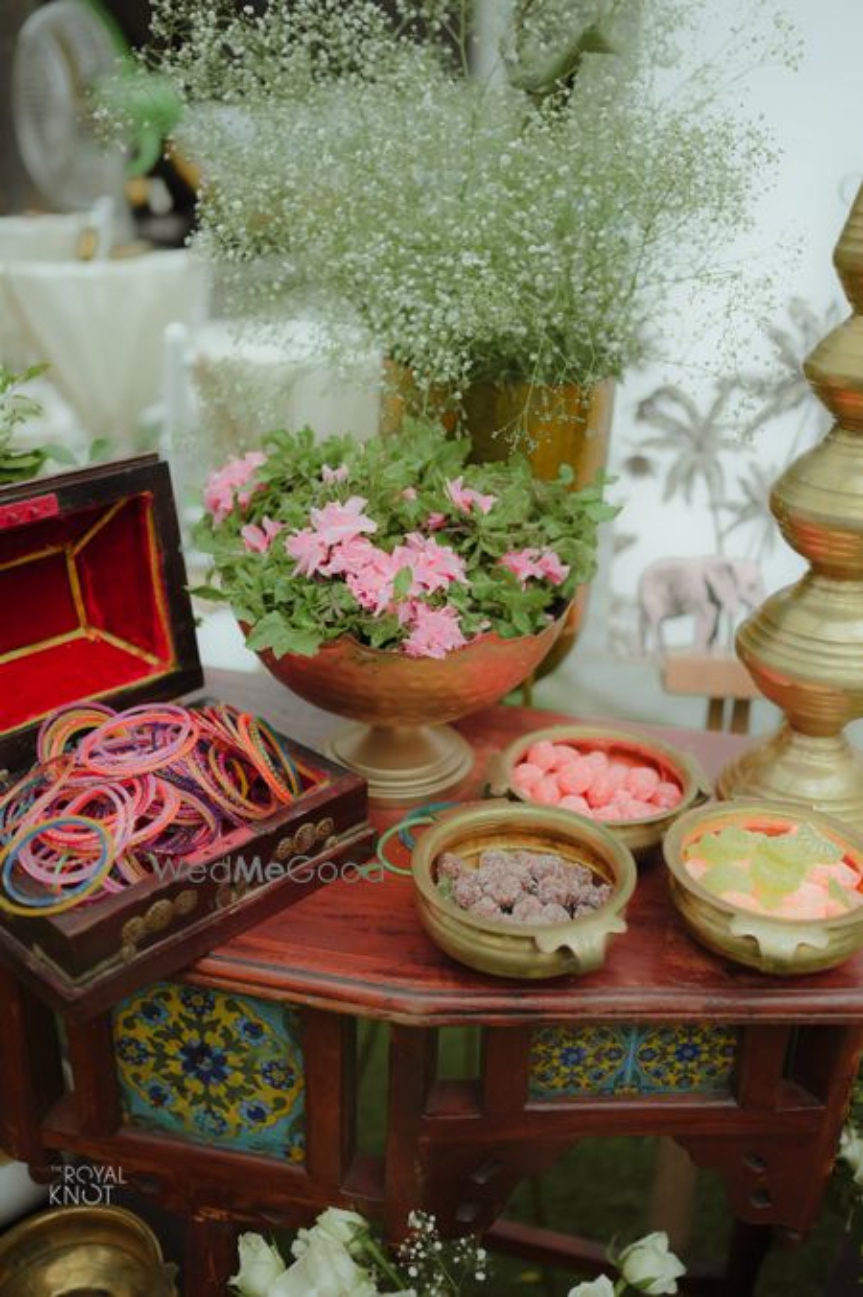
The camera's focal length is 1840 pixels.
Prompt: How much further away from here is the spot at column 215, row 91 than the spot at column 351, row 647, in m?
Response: 0.19

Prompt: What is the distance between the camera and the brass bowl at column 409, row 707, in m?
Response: 1.22

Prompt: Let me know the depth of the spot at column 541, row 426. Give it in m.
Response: 1.34

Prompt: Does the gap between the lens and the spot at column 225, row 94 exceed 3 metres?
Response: no

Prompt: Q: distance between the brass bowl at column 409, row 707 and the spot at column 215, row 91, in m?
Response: 0.50

